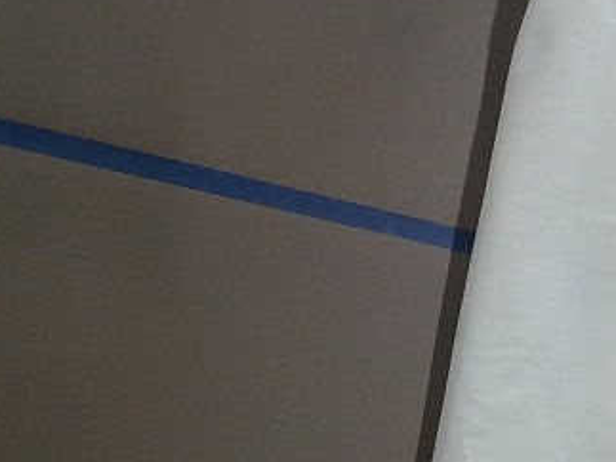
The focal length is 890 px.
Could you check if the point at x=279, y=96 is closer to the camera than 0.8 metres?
Yes.
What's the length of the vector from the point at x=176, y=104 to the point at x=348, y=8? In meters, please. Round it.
Looks like 0.08 metres.
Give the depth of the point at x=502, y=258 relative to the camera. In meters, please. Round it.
Depth: 0.37 metres.
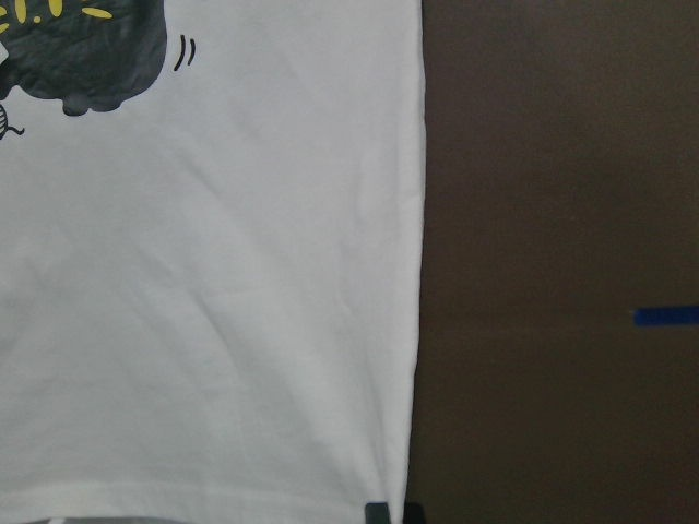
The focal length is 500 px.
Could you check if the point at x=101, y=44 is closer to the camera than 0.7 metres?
Yes.
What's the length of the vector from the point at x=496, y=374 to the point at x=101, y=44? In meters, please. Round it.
Looks like 0.31 metres.
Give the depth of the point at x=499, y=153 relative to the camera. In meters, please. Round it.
Depth: 0.27 metres.
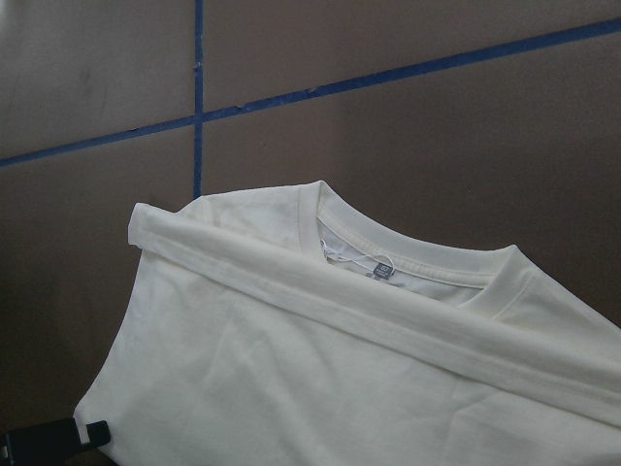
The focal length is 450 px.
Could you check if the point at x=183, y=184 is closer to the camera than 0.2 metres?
No.
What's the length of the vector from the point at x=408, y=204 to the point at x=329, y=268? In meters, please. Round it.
Looks like 0.08 metres.
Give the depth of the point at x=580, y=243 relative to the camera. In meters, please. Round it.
Depth: 0.31 metres.
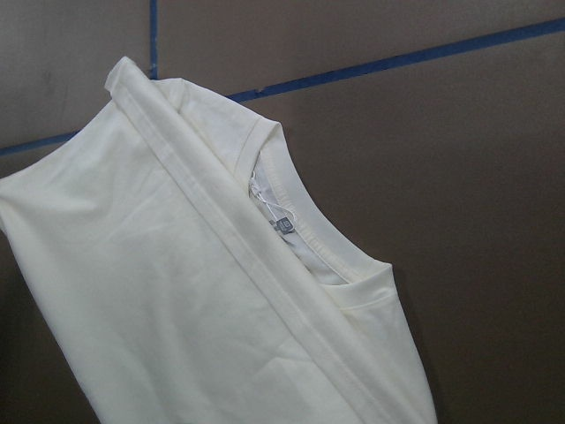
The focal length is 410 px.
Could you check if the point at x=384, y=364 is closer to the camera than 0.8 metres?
Yes.
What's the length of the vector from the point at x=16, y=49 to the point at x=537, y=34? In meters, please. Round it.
Looks like 0.62 metres.
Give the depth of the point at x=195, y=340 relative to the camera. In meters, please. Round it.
Depth: 0.38 metres.
